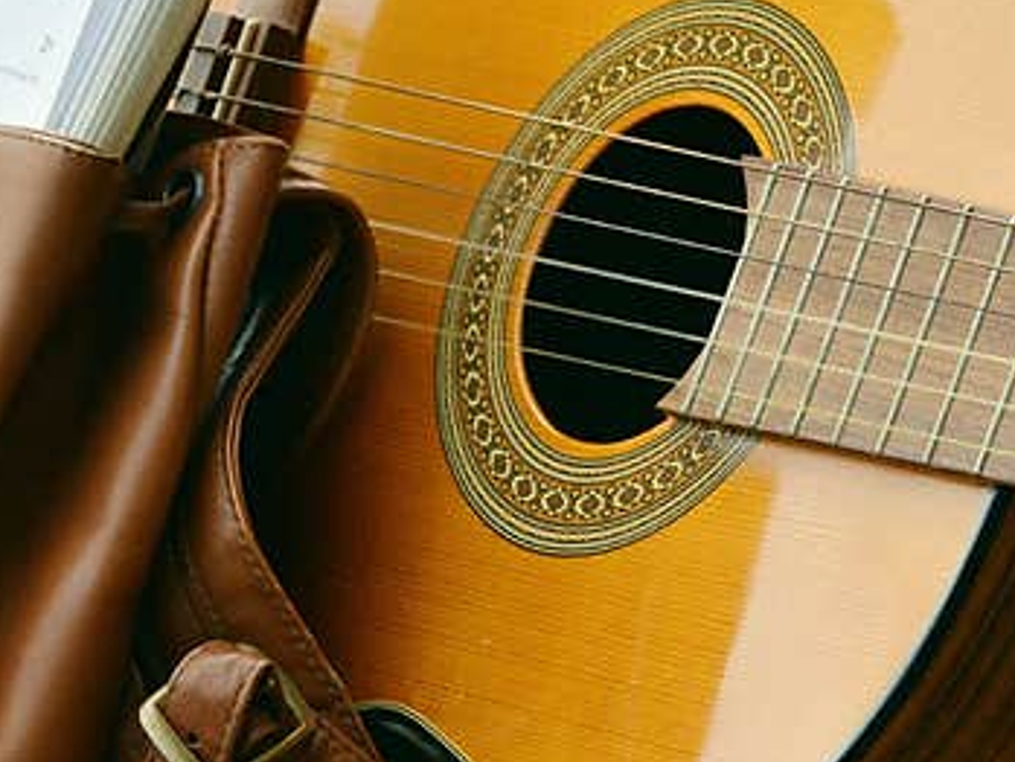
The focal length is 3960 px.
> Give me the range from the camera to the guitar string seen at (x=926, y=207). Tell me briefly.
Roughly 930 mm.
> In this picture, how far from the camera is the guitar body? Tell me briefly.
963 mm, roughly.
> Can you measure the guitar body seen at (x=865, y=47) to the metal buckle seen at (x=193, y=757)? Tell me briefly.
Close to 237 mm.
